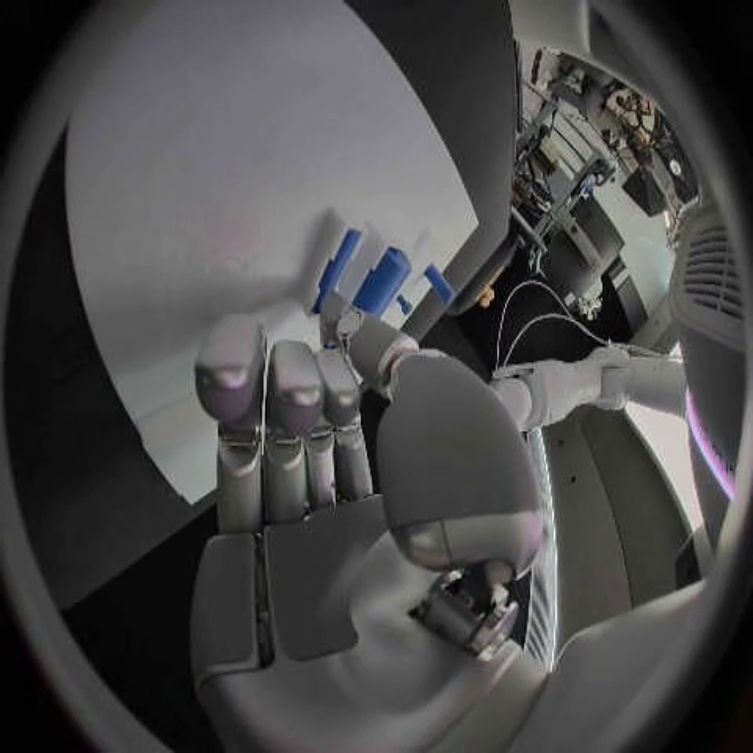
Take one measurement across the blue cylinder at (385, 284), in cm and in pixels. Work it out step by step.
Real span ≈ 2.3 cm
Edge pixels: (368, 273), (397, 292)
Span in pixels = √((397 - 368)² + (292 - 273)²) = 35 px
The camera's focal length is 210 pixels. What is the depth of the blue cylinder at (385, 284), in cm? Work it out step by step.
Depth = focal length · real span / span in pixels = 210 · 2.3 / 35 = 13.8 cm
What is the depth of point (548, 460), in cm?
207.8
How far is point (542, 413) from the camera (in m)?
0.327
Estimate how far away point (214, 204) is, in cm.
5.4
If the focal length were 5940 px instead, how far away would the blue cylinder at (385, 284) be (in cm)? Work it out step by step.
Depth = focal length · real span / span in pixels = 5940 · 2.3 / 35 = 390.3 cm
